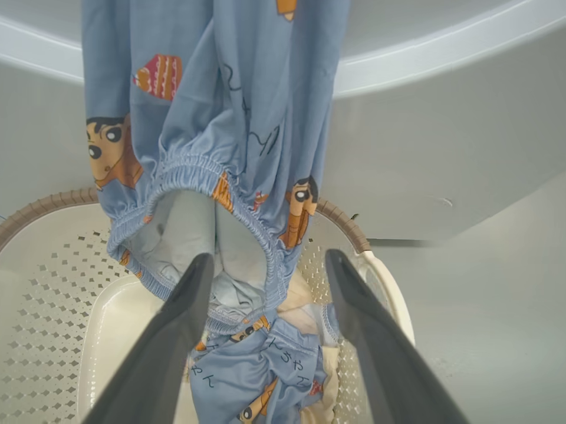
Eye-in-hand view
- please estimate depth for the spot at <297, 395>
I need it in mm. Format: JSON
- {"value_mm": 219}
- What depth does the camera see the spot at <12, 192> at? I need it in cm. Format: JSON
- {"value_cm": 22.1}
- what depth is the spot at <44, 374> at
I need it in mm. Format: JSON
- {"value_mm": 203}
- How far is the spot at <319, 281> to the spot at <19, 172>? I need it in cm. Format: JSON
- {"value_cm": 25.9}
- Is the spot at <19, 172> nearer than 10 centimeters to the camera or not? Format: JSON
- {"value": false}
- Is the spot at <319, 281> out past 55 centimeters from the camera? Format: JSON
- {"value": false}
